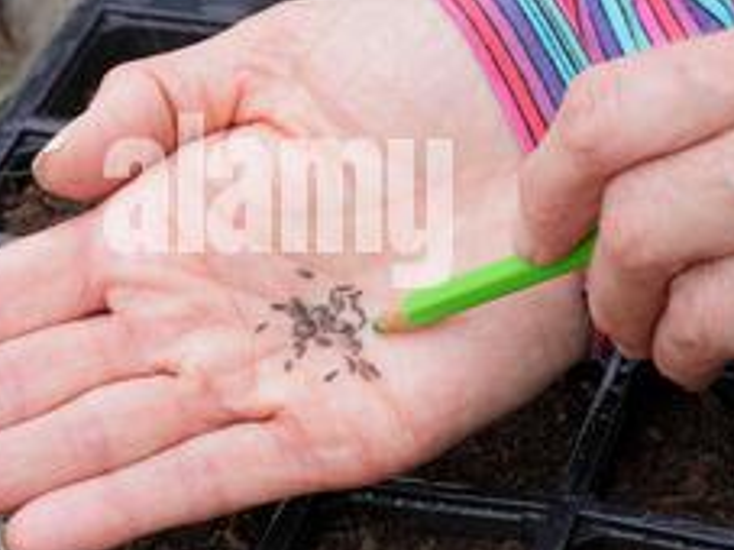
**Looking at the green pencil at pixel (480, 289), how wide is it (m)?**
0.007m

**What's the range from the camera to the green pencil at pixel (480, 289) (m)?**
0.783m

